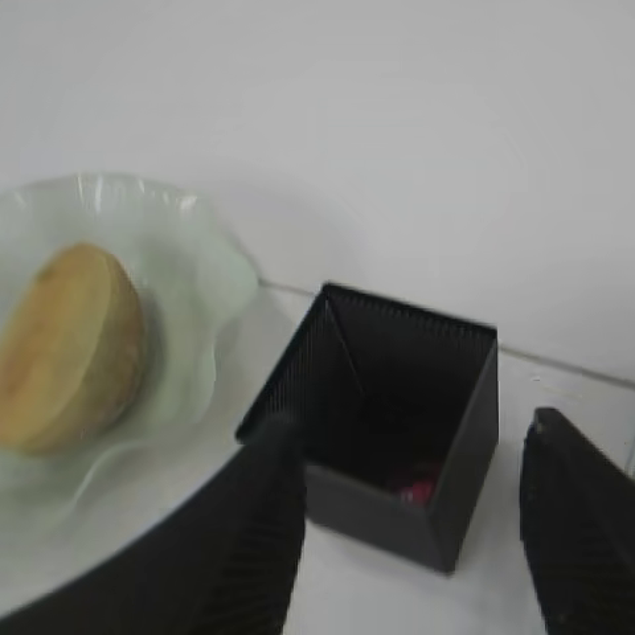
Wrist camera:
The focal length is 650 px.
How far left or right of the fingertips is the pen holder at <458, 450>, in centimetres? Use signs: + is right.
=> 1.8
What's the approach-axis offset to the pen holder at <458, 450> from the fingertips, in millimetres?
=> 77
